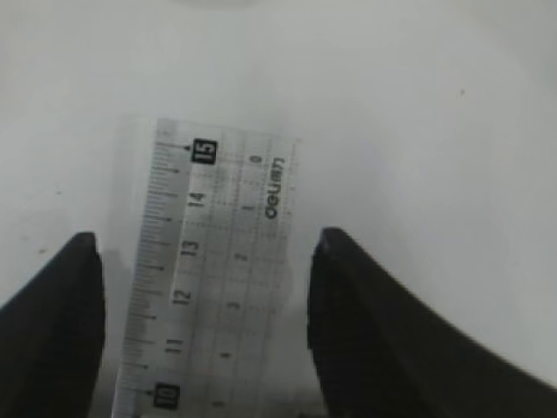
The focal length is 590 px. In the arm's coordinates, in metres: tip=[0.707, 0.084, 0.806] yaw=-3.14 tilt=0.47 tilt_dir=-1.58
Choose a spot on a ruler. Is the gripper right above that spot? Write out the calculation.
Ruler: at (213, 268)
Where the gripper would land: (202, 240)
Gap right in the picture: about 0.003 m
Gap up in the picture: about -0.007 m
Picture right, in the arm's axes = (cos(yaw), sin(yaw)) = (cos(-3.14), sin(-3.14)) = (-1.000, -0.002)
Picture up, in the arm's axes = (-sin(yaw), cos(yaw)) = (0.002, -1.000)
Move = gap right * picture right + gap up * picture up = 0.003 * (-1.000, -0.002) + (-0.007) * (0.002, -1.000) = (-0.003, 0.007) m
Goal = tip + move = (0.707, 0.084) + (-0.003, 0.007) = (0.704, 0.091) m
Distance to move = sqrt((-0.003)^2 + 0.007^2) = 0.008 m
Lined up (within 0.02 m)? 0.008 < 0.02, so yes
